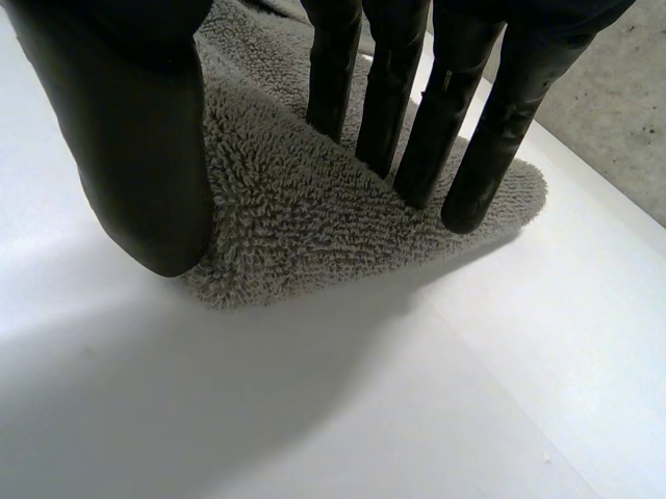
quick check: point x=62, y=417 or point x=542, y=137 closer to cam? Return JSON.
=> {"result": "point x=62, y=417"}
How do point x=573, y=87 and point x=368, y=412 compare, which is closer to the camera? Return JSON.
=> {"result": "point x=368, y=412"}
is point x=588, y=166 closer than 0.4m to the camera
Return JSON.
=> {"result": false}
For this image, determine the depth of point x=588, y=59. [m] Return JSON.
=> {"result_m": 0.560}
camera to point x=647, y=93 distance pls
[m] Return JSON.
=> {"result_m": 0.527}
